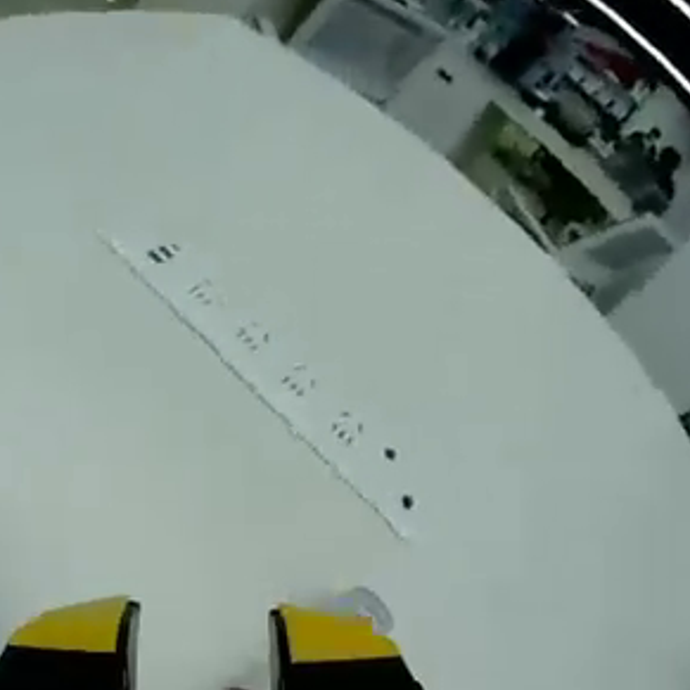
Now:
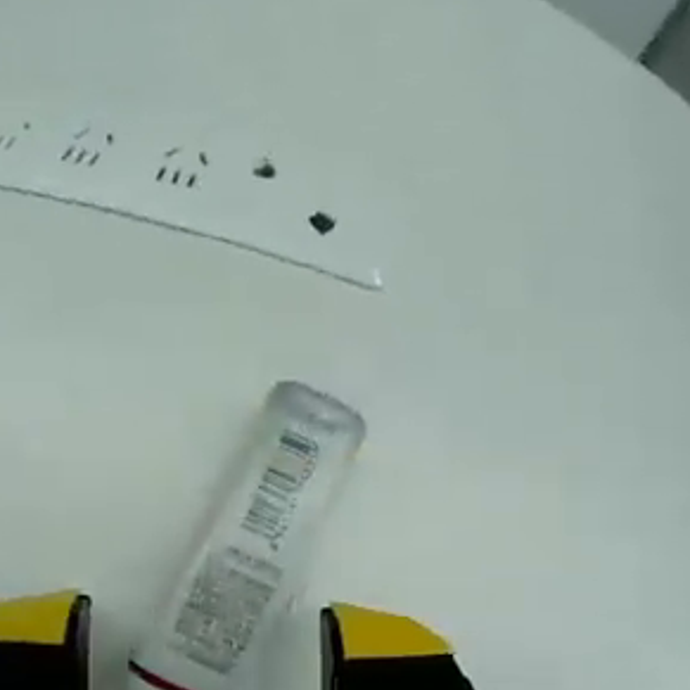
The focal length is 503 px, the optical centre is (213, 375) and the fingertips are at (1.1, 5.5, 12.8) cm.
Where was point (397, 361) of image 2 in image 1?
[406, 590]
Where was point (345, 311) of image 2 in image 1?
[379, 550]
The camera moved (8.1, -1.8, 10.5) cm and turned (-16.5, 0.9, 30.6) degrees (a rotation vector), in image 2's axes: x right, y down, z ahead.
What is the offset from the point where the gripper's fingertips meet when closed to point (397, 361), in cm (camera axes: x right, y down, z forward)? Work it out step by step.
Same point in image 1: (406, 590)
Lens distortion: too large to triangulate
Estimated depth ≈ 16.5 cm
Right of the camera ≈ 6.3 cm
Down from the camera ≈ -0.5 cm
Offset = (right, down, depth) − fingertips = (6.3, -0.5, 16.5) − (1.1, 5.5, 12.8) = (5.2, -6.0, 3.7) cm
If I closed now, would that point be between the fingertips? no
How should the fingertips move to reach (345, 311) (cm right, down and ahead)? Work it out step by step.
Same point in image 1: (379, 550)
Lens distortion: too large to triangulate
Estimated depth ≈ 17.1 cm
Right of the camera = (x − centre x) × depth ÷ focal length = (345 − 213) × 17.1 ÷ 503 = 4.5 cm
Down from the camera = (y − centre y) × depth ÷ focal length = (311 − 375) × 17.1 ÷ 503 = -2.2 cm
Offset = (right, down, depth) − fingertips = (4.5, -2.2, 17.1) − (1.1, 5.5, 12.8) = (3.4, -7.7, 4.3) cm
If I closed now, would that point be between the fingertips? no
